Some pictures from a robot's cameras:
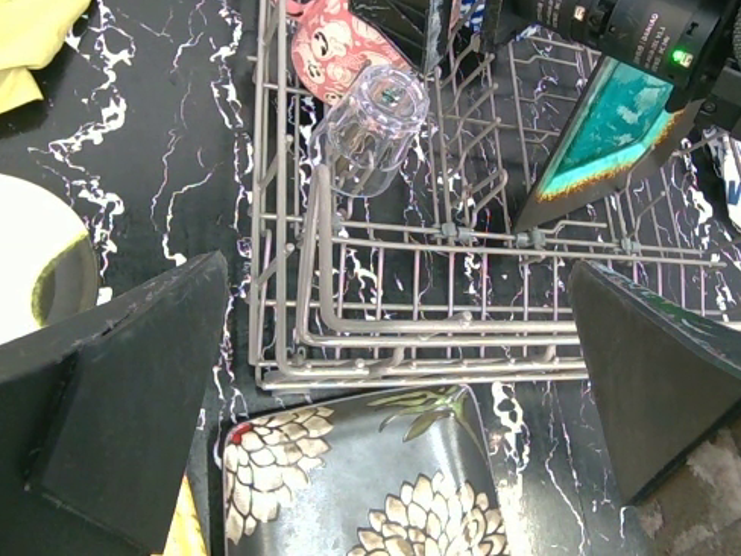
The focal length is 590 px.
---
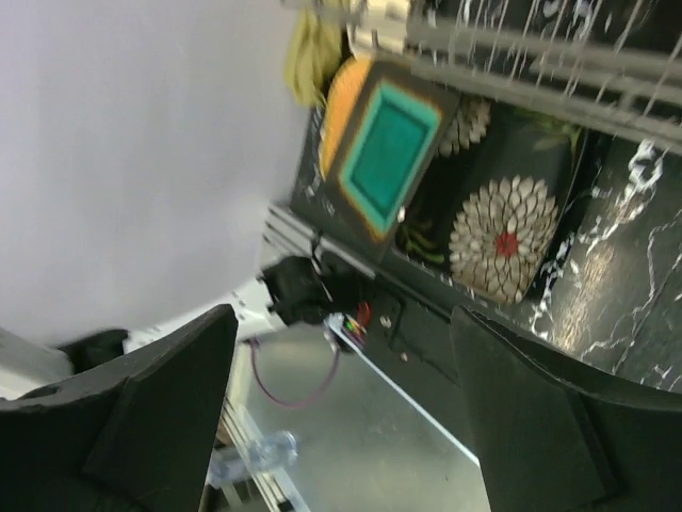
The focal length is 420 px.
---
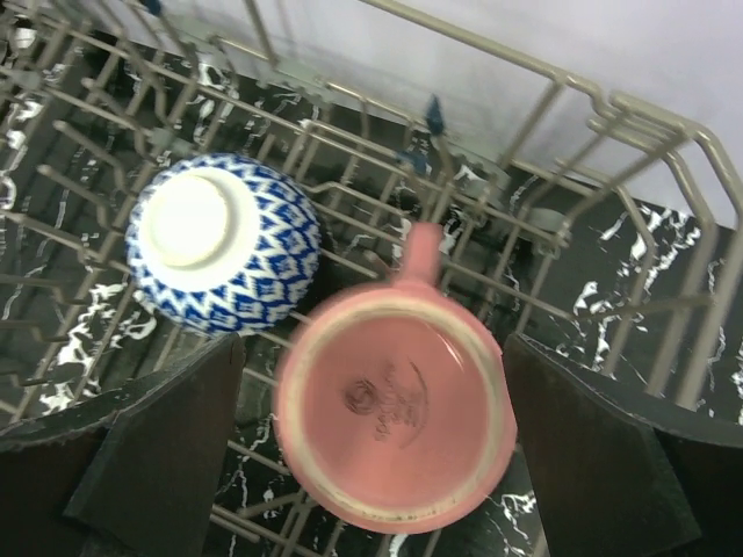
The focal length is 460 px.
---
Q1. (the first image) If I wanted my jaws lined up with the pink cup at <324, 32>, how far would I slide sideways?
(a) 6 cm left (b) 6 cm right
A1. (a) 6 cm left

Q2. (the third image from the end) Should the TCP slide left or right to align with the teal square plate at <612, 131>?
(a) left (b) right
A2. (b) right

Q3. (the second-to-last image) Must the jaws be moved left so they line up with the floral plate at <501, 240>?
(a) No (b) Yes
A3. (a) No

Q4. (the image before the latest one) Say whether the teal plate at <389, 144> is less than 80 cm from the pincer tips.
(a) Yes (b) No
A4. (a) Yes

